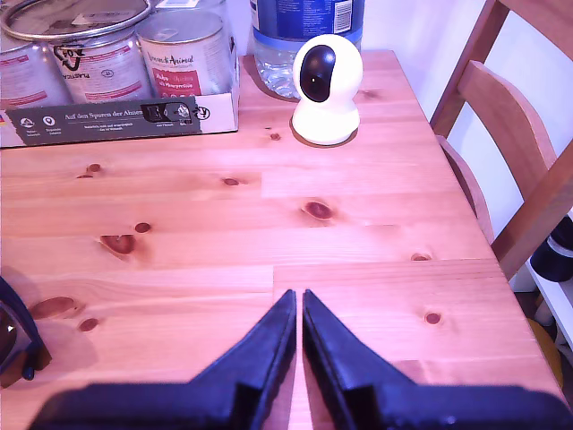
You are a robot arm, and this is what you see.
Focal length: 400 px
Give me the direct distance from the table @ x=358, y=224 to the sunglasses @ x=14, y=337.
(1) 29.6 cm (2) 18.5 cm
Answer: 1
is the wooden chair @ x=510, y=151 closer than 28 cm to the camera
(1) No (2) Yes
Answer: 1
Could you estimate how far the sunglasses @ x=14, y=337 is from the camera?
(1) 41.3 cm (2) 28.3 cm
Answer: 2
